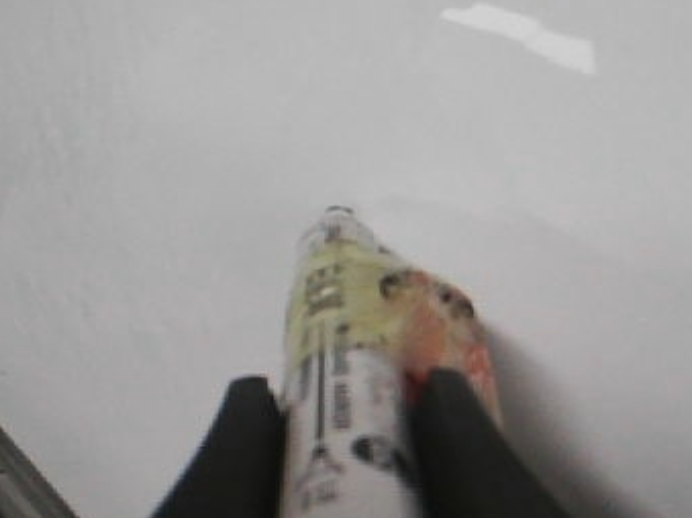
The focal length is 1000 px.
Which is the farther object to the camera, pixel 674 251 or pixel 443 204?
pixel 443 204

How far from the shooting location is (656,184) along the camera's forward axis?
15.5cm

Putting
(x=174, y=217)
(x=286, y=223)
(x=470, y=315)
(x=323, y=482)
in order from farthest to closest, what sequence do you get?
1. (x=174, y=217)
2. (x=286, y=223)
3. (x=470, y=315)
4. (x=323, y=482)

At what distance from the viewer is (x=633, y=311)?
16.0 cm

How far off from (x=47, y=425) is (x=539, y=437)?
0.533 feet

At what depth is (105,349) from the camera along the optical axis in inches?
10.38

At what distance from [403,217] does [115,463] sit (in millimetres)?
118

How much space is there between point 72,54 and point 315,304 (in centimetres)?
16.2

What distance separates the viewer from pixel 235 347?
22.7 cm

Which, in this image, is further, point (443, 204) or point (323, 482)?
point (443, 204)

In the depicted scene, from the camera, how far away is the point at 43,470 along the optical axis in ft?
0.947

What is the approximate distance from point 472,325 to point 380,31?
71 mm

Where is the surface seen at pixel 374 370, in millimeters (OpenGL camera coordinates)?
(3, -12, -113)

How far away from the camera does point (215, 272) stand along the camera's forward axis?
0.231m

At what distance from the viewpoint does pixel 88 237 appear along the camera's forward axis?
26.5cm

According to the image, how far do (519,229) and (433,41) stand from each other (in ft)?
0.127

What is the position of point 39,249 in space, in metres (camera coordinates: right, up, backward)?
(-0.086, 0.003, -0.283)

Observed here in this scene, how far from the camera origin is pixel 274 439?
100mm

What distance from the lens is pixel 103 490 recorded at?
10.56 inches

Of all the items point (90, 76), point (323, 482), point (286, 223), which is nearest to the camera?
point (323, 482)

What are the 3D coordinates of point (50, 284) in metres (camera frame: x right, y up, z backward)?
(-0.082, -0.007, -0.280)

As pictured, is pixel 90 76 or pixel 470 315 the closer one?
pixel 470 315

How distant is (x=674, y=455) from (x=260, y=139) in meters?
0.107
